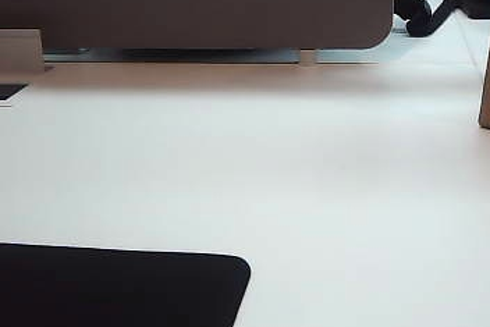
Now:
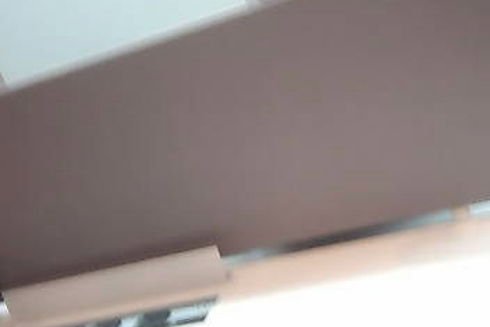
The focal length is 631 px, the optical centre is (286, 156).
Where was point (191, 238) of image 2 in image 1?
[8, 18]
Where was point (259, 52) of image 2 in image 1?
out of view
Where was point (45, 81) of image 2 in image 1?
out of view
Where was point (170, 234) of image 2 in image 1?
out of view
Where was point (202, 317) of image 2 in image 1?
[2, 98]
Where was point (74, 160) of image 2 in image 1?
out of view
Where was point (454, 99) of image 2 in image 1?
out of view
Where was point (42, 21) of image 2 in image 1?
out of view
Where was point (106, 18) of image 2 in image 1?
out of view
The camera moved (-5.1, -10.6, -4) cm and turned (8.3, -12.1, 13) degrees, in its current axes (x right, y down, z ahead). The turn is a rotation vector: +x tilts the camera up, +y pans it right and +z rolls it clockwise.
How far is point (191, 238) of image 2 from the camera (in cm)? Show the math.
In image 1: (8, 18)
Lens distortion: small
With the camera's turn undone = (8, 18) rotated by (-8.3, 12.1, -13) degrees = (146, 163)
Disparity in y = 163 - 238 = -75 px
Pixels from centre = 163 - 156 = 7 px
Depth = (focal length × move down - pixels from centre × move ahead) / disparity = (631 × (-10.6) - 7 × (-4)) / (-75) = (-6688.6 - (-28)) / (-75) = -6660.6 / (-75) = 88.8 cm
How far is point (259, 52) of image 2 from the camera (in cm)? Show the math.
In image 1: out of view, so can't triangulate
Estimated depth ≈ 75.0 cm
